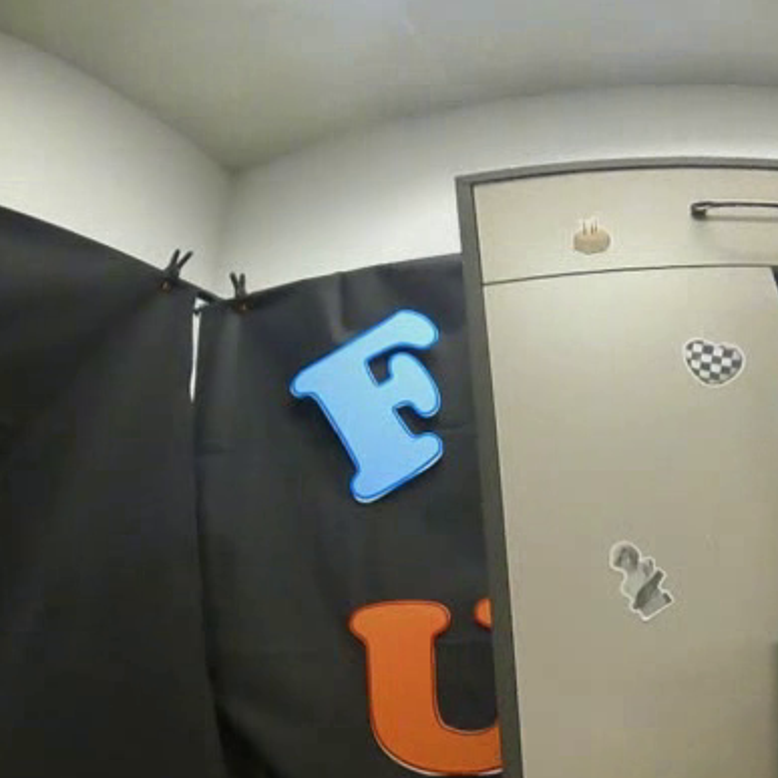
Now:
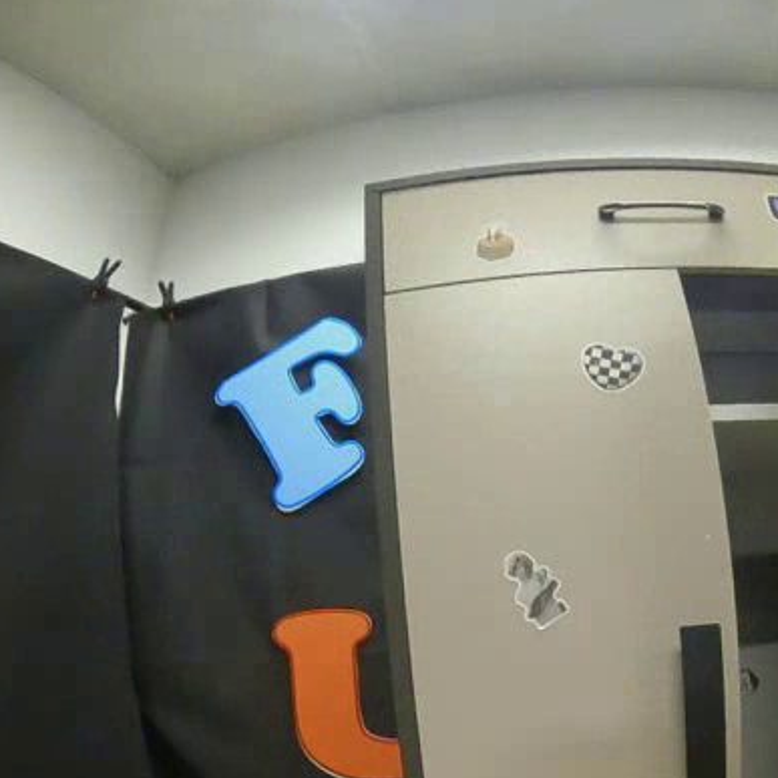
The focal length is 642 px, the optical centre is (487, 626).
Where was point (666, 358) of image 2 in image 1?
[764, 355]
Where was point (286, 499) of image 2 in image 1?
[364, 490]
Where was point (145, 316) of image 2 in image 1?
[217, 307]
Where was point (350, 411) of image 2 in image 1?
[429, 403]
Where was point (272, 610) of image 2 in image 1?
[349, 601]
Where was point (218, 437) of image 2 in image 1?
[294, 428]
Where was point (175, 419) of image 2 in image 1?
[250, 409]
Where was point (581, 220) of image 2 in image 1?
[675, 216]
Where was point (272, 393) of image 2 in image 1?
[348, 384]
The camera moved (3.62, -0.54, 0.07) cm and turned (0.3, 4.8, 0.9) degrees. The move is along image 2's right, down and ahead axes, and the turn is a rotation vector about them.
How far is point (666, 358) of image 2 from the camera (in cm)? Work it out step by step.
Match in image 1: (764, 355)
Lens distortion: too large to triangulate
Depth by eye: about 44.1 cm
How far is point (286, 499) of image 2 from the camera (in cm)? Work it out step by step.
Match in image 1: (364, 490)
Lens distortion: too large to triangulate
Depth by eye: about 88.8 cm
